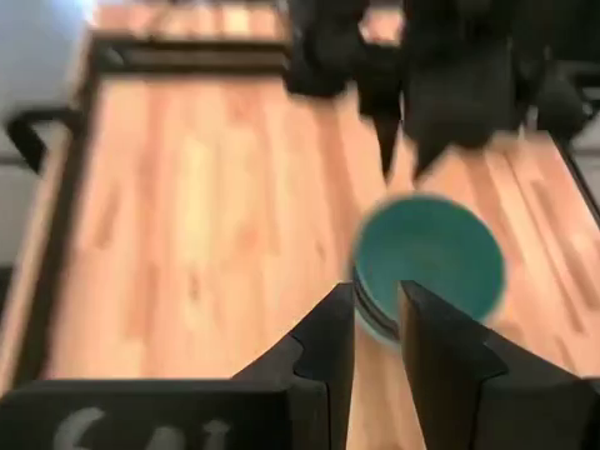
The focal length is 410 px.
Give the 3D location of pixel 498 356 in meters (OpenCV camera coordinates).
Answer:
(0.032, 0.021, 0.062)

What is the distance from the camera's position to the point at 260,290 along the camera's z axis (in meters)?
0.492

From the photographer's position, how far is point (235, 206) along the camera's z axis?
55.1 cm

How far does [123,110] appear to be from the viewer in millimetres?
627

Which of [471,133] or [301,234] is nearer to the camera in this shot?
[471,133]

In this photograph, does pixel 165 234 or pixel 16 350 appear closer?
pixel 16 350

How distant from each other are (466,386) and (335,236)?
0.475 metres

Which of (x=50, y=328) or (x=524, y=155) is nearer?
(x=50, y=328)

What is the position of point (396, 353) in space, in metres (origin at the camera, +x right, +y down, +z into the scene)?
(0.113, 0.149, 0.460)

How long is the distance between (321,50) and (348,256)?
310mm

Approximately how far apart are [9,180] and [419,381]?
1.834 meters

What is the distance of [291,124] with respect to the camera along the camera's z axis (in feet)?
2.076

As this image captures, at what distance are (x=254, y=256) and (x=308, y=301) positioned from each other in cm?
8.9

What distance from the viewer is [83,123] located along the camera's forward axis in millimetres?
589

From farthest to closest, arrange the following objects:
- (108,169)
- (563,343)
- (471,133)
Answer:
(108,169), (563,343), (471,133)

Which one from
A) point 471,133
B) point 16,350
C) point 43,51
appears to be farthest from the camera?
point 43,51

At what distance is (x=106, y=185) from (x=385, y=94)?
431 millimetres

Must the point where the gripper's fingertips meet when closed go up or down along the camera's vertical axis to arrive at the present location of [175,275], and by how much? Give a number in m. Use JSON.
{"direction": "down", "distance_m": 0.040}

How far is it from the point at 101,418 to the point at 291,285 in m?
0.464

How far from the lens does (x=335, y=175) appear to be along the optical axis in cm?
58.6

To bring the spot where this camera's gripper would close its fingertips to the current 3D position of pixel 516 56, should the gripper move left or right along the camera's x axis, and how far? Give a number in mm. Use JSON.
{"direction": "right", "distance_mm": 97}

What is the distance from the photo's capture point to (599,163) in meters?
1.722

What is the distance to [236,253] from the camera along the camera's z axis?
517 millimetres

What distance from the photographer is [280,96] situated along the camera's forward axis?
2.171ft

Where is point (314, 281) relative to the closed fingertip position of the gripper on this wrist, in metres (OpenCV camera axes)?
(-0.001, 0.050, 0.393)

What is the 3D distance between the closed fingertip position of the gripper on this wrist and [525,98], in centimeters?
16.6

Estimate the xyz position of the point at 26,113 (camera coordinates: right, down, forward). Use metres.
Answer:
(-0.352, -0.145, 0.555)
